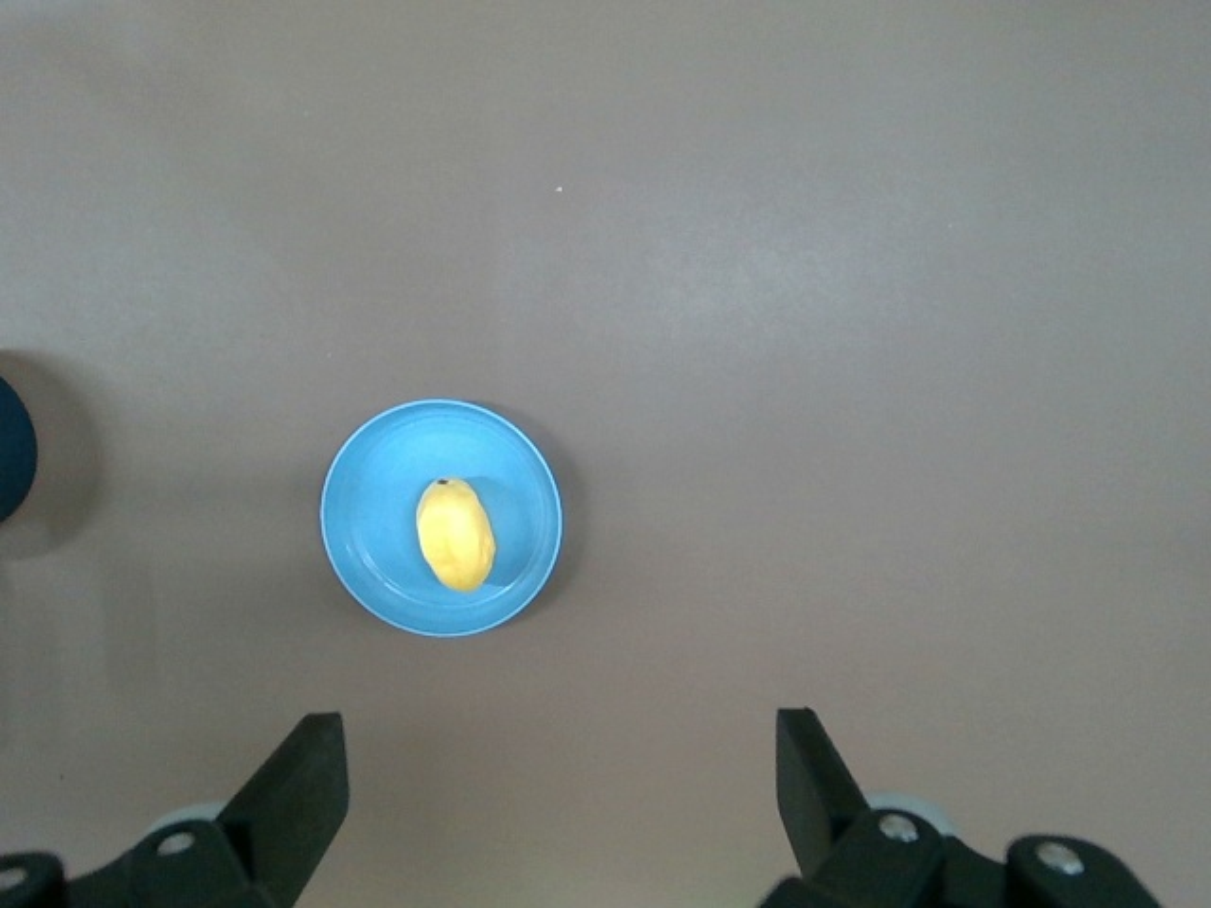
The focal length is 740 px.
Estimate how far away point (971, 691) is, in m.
0.626
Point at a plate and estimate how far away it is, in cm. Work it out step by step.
Location: (419, 443)
Edge pixels: (356, 432), (527, 603)
Size in the image = √((527 - 356)² + (603 - 432)²) = 242 px
Real size ≈ 19.6 cm
Distance from the camera = focal length × real size / size in the image = 740 × 19.6 / 242 = 59.9 cm
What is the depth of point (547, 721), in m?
0.636
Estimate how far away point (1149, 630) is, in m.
0.617
